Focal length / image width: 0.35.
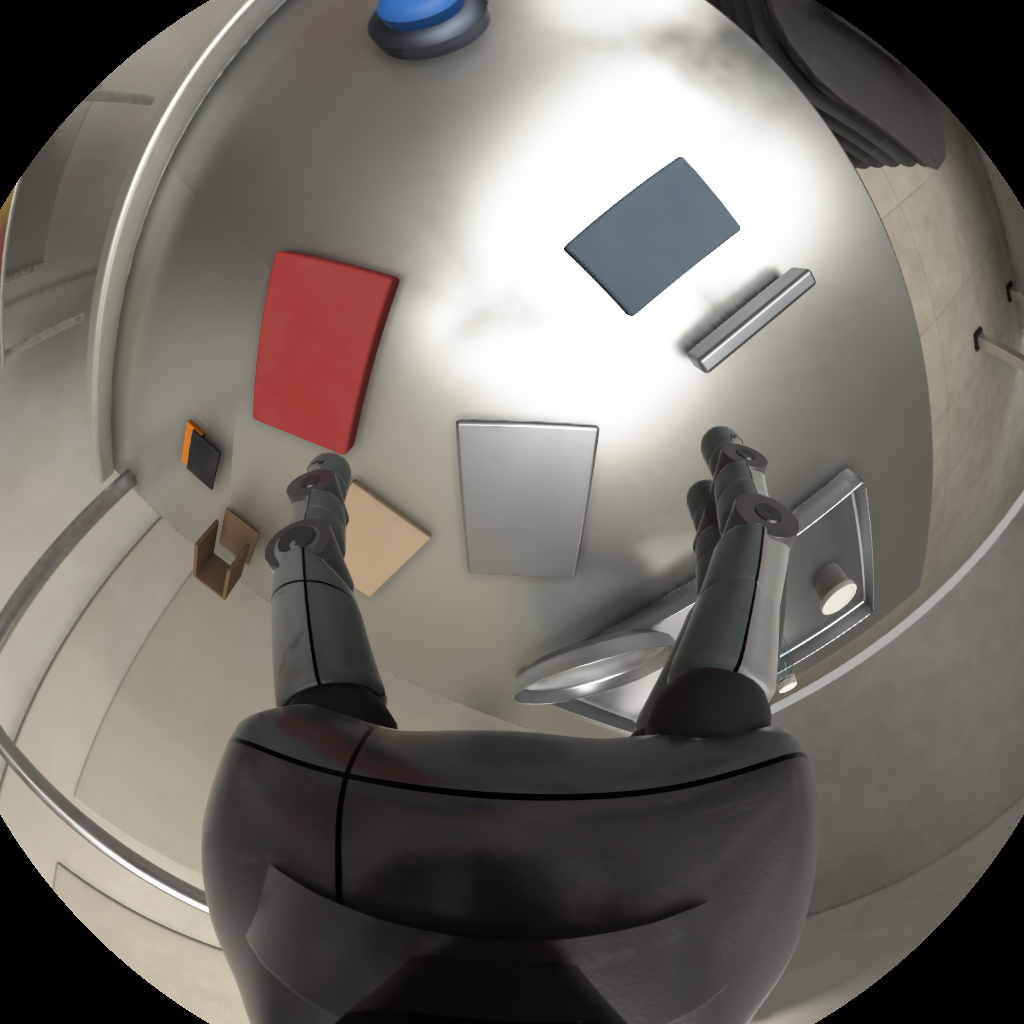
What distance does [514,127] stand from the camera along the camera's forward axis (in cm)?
14.6

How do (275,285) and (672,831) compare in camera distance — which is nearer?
(672,831)

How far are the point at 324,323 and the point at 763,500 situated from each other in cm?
29.0

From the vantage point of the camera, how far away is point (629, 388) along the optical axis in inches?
10.49

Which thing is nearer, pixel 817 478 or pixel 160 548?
pixel 817 478

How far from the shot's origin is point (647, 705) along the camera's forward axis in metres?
0.06

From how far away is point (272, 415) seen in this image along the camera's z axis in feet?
0.88

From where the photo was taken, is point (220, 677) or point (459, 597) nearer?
point (459, 597)

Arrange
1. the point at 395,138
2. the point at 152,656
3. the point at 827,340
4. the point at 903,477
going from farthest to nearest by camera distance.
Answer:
the point at 152,656 > the point at 903,477 > the point at 827,340 > the point at 395,138

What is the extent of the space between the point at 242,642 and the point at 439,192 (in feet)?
3.02

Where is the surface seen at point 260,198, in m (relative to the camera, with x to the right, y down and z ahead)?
(-0.212, -0.265, 0.164)

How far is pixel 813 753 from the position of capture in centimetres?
235.5

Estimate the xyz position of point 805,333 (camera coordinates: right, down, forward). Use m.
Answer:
(0.257, -0.157, 0.212)

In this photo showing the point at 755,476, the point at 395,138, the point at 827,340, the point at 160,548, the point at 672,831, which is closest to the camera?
the point at 672,831

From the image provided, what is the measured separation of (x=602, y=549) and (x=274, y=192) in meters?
0.47

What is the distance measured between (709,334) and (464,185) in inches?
8.54

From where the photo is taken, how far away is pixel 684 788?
0.02 metres

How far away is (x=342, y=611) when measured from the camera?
0.217ft

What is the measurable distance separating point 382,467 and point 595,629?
0.34 meters

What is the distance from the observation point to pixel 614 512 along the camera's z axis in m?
0.34

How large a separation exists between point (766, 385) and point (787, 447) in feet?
0.25

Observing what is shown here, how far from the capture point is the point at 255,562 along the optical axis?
0.43 meters

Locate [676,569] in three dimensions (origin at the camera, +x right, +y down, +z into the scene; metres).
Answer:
(0.192, 0.067, 0.385)
